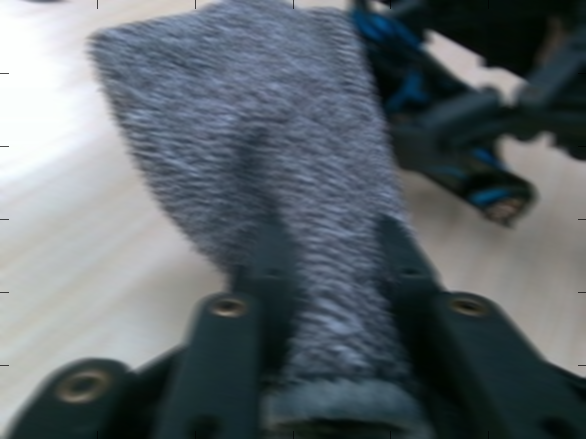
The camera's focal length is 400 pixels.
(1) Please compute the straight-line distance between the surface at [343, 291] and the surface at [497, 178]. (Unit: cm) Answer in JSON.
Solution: {"estimate_cm": 13.6}
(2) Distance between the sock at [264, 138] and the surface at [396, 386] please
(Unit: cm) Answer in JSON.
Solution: {"estimate_cm": 6.8}
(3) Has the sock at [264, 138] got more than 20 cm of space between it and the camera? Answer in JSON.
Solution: {"estimate": false}
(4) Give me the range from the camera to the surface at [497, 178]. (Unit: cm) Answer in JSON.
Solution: {"estimate_cm": 18.4}
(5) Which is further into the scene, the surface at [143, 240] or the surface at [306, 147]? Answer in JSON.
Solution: {"estimate": "surface at [143, 240]"}
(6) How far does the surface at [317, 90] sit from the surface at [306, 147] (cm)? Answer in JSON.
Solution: {"estimate_cm": 2.1}
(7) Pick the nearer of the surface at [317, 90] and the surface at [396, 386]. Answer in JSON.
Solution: {"estimate": "surface at [396, 386]"}
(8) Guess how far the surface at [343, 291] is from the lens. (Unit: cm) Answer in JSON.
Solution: {"estimate_cm": 8.2}
